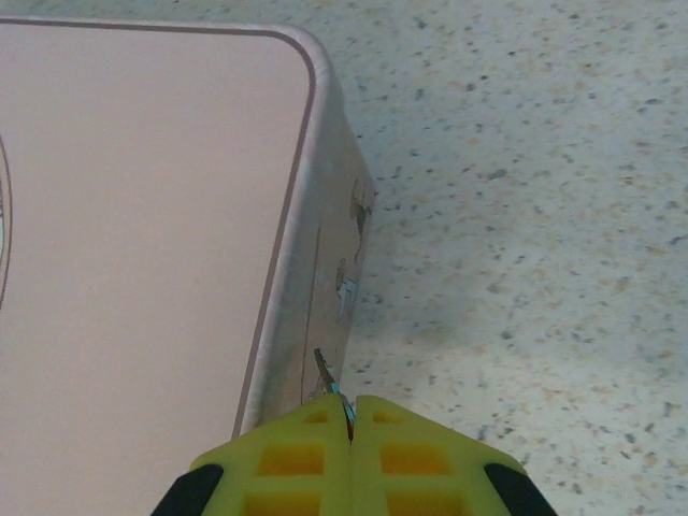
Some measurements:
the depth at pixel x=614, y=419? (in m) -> 0.141m
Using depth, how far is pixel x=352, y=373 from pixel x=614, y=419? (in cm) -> 9.2cm
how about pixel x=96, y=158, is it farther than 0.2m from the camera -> no
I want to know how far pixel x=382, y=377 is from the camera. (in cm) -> 16.0cm
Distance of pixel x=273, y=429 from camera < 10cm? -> yes
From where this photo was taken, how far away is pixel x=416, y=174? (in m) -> 0.169m
